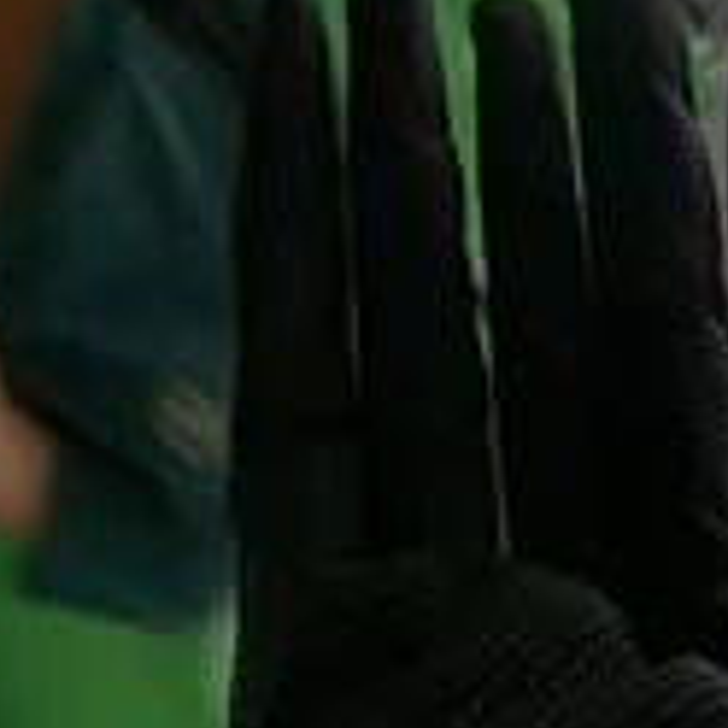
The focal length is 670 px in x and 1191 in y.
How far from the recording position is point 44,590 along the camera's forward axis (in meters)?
0.794

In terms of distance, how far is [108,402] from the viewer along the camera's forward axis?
0.786m

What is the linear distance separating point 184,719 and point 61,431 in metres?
0.641

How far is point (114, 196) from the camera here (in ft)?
2.510

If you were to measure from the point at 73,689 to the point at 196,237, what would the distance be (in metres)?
0.730

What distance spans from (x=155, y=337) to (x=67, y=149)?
0.463ft

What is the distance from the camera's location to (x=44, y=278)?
2.482 feet

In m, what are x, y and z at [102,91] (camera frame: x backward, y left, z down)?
(-0.759, 0.274, -0.167)

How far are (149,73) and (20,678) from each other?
30.98 inches

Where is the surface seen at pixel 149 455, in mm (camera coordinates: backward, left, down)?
(-795, 230, 54)

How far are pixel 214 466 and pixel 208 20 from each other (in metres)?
0.292

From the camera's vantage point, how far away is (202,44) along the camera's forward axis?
805mm

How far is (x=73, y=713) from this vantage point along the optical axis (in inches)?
51.53

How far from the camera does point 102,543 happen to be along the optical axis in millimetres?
793

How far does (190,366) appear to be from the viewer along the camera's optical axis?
80.2 centimetres

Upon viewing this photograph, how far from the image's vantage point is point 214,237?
793 mm

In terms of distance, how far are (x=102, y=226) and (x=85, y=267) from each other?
30 millimetres

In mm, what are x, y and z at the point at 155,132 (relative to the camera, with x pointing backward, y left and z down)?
(-771, 223, -145)
